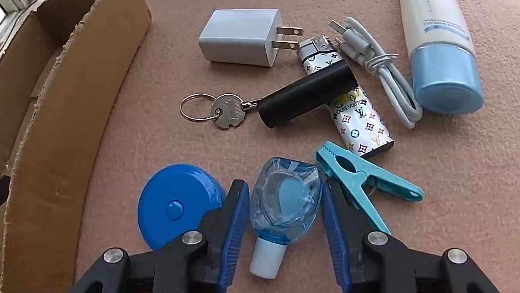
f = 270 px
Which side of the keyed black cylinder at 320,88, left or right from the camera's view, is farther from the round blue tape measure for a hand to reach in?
Right.
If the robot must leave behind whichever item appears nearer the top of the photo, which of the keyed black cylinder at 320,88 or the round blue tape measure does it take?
The round blue tape measure.
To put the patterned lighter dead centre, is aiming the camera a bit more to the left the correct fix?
No.
